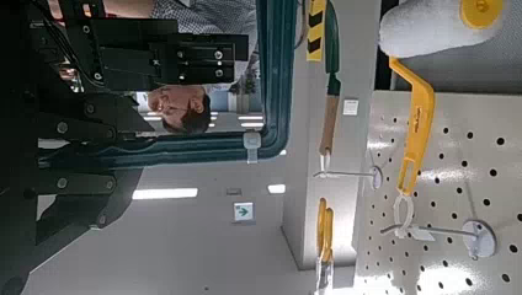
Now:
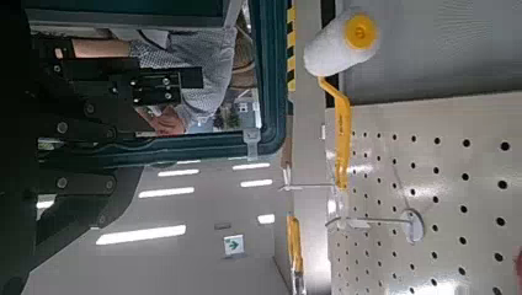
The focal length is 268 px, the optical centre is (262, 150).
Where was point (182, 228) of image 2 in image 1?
[194, 190]
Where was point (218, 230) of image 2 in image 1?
[229, 195]
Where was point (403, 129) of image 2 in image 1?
[486, 128]
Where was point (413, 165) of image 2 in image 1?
[493, 172]
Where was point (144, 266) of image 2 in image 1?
[157, 223]
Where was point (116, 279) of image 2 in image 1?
[130, 233]
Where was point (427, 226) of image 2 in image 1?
[502, 245]
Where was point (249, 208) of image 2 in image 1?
[260, 177]
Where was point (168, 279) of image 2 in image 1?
[178, 238]
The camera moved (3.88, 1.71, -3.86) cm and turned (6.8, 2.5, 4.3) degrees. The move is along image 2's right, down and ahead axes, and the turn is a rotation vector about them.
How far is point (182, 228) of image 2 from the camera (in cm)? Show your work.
Same point in image 1: (194, 190)
Lens distortion: small
Without the rotation = (194, 190) rotated by (-6.8, -2.5, -4.3) degrees = (184, 230)
Disparity in x = 184 - 182 = 2 px, too small to triangulate
Depth by eye ~ 323.0 cm
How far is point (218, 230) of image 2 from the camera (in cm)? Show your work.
Same point in image 1: (229, 195)
Lens distortion: small
Without the rotation = (229, 195) rotated by (-6.8, -2.5, -4.3) degrees = (221, 232)
Disparity in x = 221 - 218 = 3 px, too small to triangulate
Depth by eye ~ 326.1 cm
